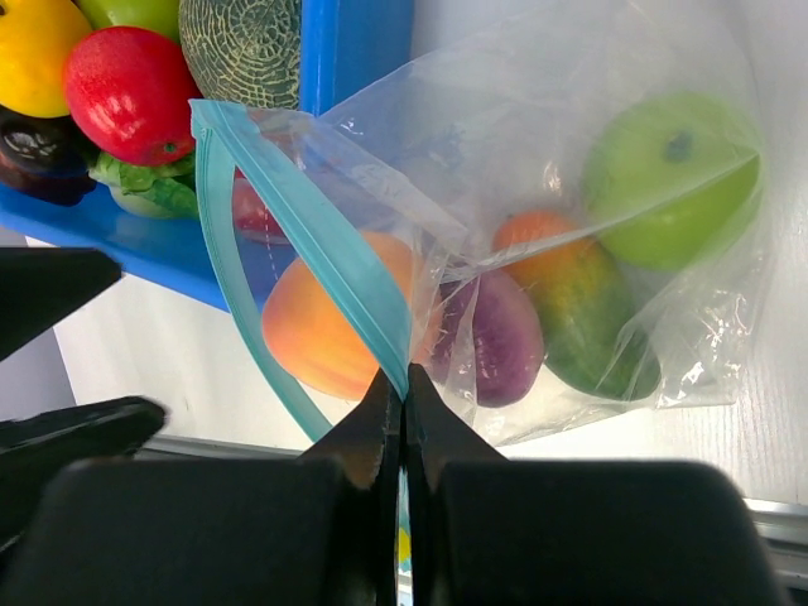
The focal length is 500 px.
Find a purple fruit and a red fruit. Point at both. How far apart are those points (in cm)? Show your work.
Purple fruit: pixel (509, 346), depth ≈ 24.0 cm
Red fruit: pixel (130, 87), depth ≈ 28.3 cm
Difference across the image ≈ 25.6 cm
Depth difference = 28.3 - 24.0 = 4.3 cm
Straight-line distance = sqrt(difference across the image^2 + depth difference^2) = sqrt(25.6^2 + 4.3^2) = 26.0 cm
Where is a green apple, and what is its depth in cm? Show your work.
Pixel: (674, 167)
Opposite edges: (643, 103), (707, 254)
Size in pixels = sqrt((707 - 643)^2 + (254 - 103)^2) = 164 px
Actual size ≈ 8.8 cm
Distance = focal length * actual size / size in pixels = 500 * 8.8 / 164 = 26.8 cm
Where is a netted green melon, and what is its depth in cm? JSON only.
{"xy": [240, 43], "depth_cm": 24.9}
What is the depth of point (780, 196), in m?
0.25
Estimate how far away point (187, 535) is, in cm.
3.1
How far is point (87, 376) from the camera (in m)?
0.69
